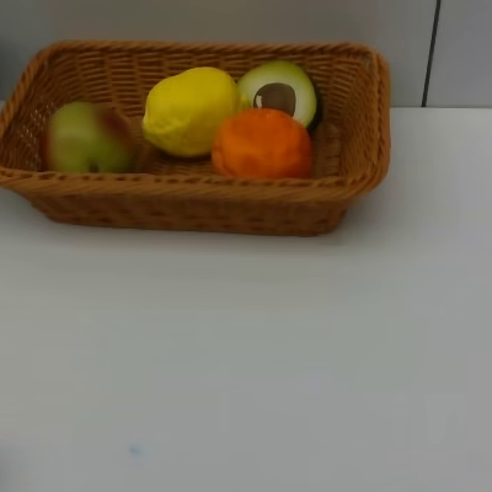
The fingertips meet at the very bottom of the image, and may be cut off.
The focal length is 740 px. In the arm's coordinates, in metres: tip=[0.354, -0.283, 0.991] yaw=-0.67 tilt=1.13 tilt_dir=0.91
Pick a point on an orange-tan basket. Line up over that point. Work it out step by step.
Orange-tan basket: at (186, 204)
Spot straight below the gripper: below the image
Gap right in the image ≈ -0.039 m
Gap up in the image ≈ 0.348 m
Image right, in the arm's axes = (cos(yaw), sin(yaw)) = (cos(-0.67), sin(-0.67)) = (0.784, -0.621)
Image up, in the arm's axes = (-sin(yaw), cos(yaw)) = (0.621, 0.784)
Move = gap right · image right + gap up · image up = -0.039 · (0.784, -0.621) + 0.348 · (0.621, 0.784) = (0.186, 0.297) m
New position = tip + move = (0.354, -0.283) + (0.186, 0.297) = (0.540, 0.014) m
Length of the move = √(0.186² + 0.297²) = 0.350 m
Lined up already (within 0.02 m)? 0.350 ≥ 0.02, so no
